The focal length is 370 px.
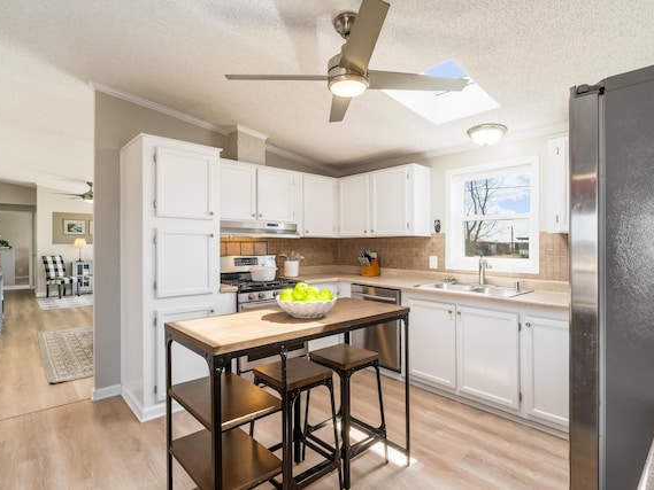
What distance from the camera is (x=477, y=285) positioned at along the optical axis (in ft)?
11.8

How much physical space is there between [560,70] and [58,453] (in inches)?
154

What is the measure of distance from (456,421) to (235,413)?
1.89 m

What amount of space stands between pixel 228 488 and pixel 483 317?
7.24 ft

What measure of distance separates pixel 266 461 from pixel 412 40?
2.33 metres

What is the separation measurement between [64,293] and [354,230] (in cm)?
777

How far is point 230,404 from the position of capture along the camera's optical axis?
1.65 metres

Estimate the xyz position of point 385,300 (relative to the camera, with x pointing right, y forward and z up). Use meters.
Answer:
(0.56, 3.60, -0.53)

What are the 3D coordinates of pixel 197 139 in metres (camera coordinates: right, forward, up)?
(-1.34, 3.75, 1.08)

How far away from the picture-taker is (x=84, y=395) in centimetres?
313

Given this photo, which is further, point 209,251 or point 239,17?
point 209,251

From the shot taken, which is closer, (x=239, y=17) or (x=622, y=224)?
(x=622, y=224)

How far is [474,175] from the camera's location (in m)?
3.77

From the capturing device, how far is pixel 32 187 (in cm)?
864

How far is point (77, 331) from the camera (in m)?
5.26

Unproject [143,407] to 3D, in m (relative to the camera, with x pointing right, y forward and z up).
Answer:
(-1.39, 2.74, -1.23)

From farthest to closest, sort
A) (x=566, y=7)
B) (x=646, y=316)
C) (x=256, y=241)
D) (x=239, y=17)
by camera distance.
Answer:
(x=256, y=241) > (x=239, y=17) > (x=566, y=7) > (x=646, y=316)

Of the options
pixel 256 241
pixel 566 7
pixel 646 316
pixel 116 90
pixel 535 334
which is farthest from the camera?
pixel 256 241

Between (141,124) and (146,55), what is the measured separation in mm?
885

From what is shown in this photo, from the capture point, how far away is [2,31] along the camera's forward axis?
238 centimetres

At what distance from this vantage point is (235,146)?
3.83m

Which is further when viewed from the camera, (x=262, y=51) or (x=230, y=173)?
(x=230, y=173)

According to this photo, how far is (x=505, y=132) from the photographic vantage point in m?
3.03
